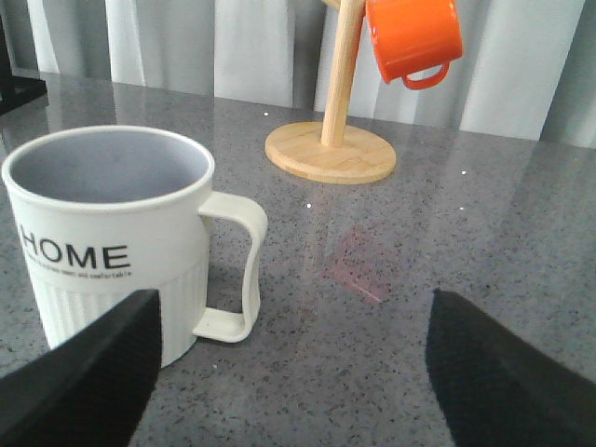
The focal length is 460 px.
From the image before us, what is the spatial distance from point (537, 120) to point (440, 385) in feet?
1.745

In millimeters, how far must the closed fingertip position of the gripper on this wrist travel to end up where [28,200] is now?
115

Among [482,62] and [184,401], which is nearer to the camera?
[184,401]

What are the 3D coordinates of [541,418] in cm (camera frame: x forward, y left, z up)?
(7.6, -4.1, -3.4)

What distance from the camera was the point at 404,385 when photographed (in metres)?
0.229

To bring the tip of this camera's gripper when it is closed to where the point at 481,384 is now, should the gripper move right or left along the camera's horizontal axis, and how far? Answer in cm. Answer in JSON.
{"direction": "right", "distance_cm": 3.5}

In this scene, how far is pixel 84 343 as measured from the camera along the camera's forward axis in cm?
9.3

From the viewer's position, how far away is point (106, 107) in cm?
52.1

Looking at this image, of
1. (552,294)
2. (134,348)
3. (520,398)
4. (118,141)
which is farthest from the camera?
(552,294)

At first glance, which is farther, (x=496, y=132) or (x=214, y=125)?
(x=496, y=132)

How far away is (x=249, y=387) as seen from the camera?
8.60 inches

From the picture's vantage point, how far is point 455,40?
0.375 metres

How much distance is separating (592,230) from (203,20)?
0.482 meters

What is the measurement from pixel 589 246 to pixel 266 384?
290 mm

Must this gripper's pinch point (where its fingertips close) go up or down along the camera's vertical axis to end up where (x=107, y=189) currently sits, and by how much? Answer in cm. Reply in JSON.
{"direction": "up", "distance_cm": 4.4}

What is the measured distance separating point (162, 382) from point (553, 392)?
18.4 cm

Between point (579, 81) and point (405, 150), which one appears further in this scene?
point (579, 81)

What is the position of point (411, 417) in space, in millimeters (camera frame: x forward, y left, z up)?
(213, -54, -95)

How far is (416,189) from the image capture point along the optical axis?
419 millimetres

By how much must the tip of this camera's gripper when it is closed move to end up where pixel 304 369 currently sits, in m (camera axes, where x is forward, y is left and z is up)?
(0.115, -0.002, -0.047)

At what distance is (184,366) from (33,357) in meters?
0.072

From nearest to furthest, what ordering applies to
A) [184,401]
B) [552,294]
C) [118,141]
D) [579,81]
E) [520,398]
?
[520,398] → [184,401] → [118,141] → [552,294] → [579,81]

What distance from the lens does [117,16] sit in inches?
22.33

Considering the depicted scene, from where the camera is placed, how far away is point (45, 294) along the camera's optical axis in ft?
0.627

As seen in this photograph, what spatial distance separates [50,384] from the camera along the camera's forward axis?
0.258 ft

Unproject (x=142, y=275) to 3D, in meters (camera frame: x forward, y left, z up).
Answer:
(0.183, 0.061, -0.025)

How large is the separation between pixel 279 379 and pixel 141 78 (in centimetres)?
49.5
